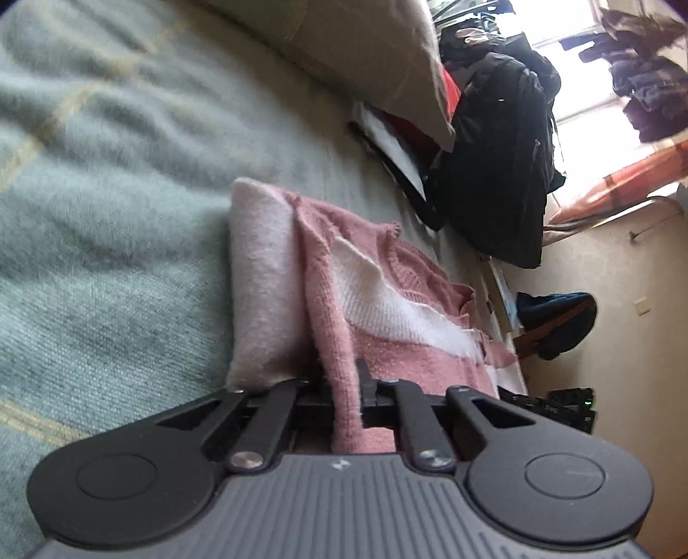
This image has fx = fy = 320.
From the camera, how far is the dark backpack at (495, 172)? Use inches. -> 16.8 inches
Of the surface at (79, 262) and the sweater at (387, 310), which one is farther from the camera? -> the sweater at (387, 310)
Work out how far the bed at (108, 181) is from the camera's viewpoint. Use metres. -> 0.087 metres
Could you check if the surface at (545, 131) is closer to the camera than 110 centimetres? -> yes
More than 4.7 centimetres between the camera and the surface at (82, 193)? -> yes
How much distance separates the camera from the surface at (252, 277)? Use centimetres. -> 11.0 centimetres
